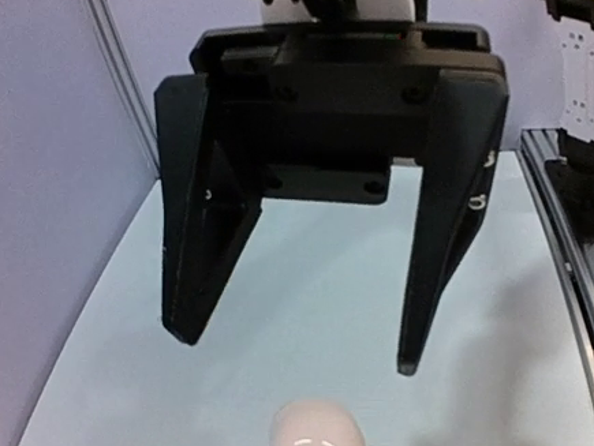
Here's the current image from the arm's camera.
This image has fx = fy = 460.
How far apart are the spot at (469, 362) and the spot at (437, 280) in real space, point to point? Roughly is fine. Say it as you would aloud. Forty-two centimetres
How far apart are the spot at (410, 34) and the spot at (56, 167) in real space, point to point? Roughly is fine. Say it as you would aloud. Sixty-seven centimetres
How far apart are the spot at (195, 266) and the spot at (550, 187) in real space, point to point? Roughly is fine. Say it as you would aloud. Sixty-nine centimetres
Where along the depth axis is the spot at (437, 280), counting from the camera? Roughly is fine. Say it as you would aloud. Eleven centimetres
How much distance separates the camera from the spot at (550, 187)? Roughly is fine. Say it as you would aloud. Sixty-seven centimetres
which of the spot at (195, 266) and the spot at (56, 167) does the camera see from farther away The spot at (56, 167)
